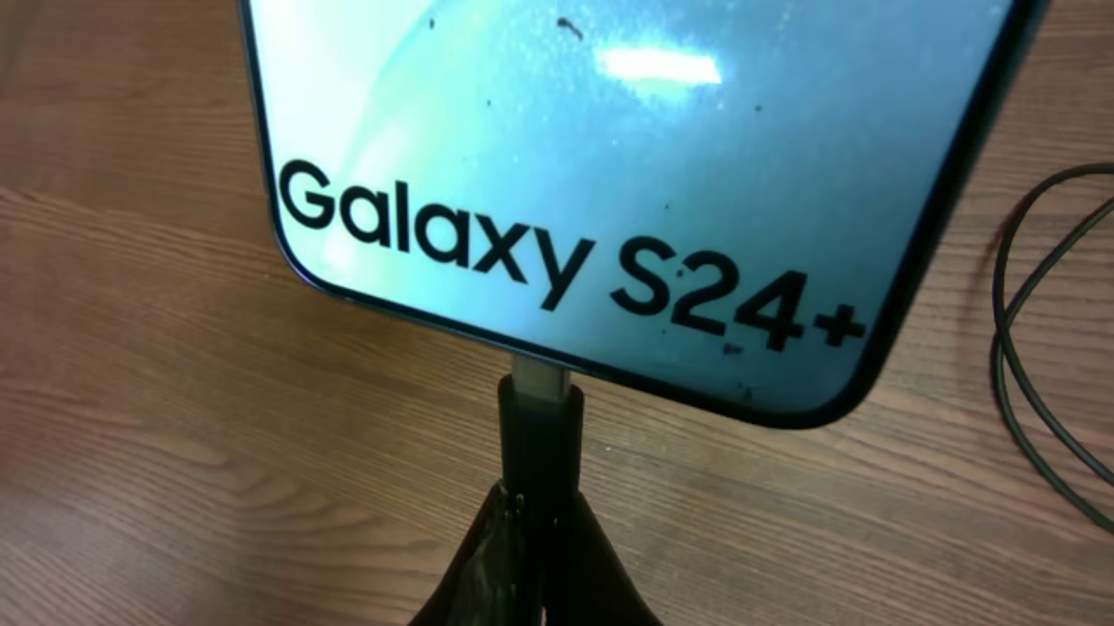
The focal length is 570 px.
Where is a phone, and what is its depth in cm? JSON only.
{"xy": [632, 185], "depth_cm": 5.2}
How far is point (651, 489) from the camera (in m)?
0.33
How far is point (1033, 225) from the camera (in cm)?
30.4
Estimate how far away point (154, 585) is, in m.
0.41
